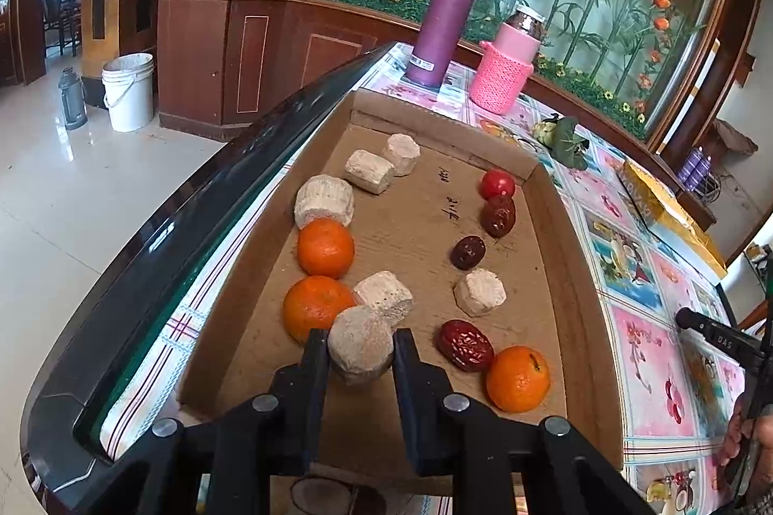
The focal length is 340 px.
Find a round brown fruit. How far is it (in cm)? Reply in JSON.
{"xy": [460, 342], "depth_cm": 15.7}
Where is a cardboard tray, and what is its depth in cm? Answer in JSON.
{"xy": [406, 231], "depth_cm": 22.5}
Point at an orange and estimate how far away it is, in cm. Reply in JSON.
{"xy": [518, 379], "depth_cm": 13.8}
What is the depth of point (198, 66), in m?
1.21
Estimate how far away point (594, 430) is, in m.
0.13
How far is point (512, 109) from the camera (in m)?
0.53
